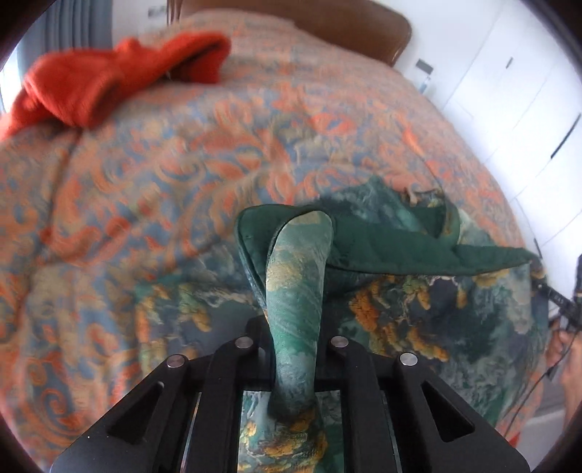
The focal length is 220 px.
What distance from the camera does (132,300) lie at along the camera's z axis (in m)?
0.161

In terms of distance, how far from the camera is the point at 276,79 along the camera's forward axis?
1.483ft

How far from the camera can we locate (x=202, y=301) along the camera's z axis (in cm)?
17.6

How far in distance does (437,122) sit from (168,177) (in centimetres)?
94.6

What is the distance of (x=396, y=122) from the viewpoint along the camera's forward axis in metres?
0.450

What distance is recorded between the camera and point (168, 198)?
0.684 feet

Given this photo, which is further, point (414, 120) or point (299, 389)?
point (414, 120)

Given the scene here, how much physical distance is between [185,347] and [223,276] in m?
0.071

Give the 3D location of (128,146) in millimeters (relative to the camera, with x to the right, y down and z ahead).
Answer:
(-223, -135, 234)

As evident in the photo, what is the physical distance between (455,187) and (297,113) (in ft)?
1.302

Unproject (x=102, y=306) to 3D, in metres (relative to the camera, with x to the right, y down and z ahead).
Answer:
(-0.163, 0.056, 0.141)

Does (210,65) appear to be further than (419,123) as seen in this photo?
No

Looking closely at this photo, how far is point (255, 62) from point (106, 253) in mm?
649

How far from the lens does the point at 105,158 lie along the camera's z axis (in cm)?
21.6

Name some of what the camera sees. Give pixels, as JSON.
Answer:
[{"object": "crumpled red garment", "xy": [91, 80]}, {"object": "large green garment", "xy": [418, 312]}]

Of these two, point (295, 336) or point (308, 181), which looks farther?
point (308, 181)

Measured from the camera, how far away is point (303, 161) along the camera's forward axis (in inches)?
12.13

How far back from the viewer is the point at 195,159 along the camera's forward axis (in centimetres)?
24.1
